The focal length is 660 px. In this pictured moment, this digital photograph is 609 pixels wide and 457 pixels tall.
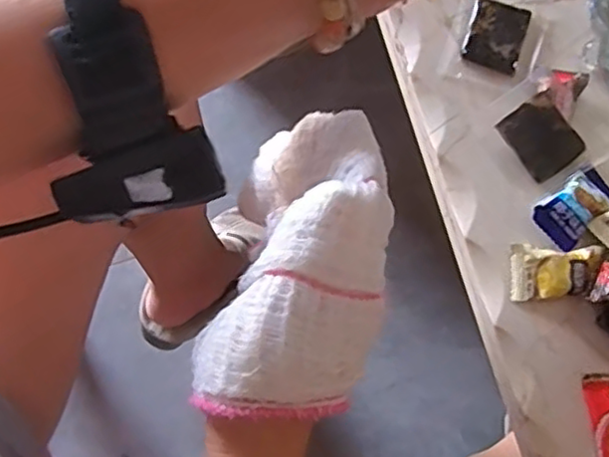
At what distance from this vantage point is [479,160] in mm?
367

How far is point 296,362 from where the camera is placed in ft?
0.763

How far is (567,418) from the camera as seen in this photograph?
333 millimetres

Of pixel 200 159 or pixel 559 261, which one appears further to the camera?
pixel 559 261

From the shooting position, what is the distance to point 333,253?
0.769 ft

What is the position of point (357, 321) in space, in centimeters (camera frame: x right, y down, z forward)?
(2.1, 3.6, 25.1)

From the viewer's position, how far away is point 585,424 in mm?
331

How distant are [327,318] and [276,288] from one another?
23mm

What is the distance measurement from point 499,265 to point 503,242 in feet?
0.044

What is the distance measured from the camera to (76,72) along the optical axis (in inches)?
10.27

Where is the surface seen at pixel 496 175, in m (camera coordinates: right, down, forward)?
(0.108, -0.029, 0.365)

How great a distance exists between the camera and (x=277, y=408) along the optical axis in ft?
0.775

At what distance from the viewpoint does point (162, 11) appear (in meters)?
0.259

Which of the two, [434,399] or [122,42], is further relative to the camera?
[434,399]

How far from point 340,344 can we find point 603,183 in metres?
0.203

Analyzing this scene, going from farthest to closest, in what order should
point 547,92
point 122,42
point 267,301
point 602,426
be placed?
point 547,92, point 602,426, point 122,42, point 267,301

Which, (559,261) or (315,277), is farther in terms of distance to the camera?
(559,261)

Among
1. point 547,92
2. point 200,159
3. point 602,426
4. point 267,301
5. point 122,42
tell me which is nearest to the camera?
point 267,301

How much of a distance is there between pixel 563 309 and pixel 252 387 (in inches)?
7.76

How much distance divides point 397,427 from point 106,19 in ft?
2.069

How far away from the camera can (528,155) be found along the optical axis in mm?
361

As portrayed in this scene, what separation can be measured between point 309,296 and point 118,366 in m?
0.641

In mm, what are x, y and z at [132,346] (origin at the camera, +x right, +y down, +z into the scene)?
(-214, 149, 825)
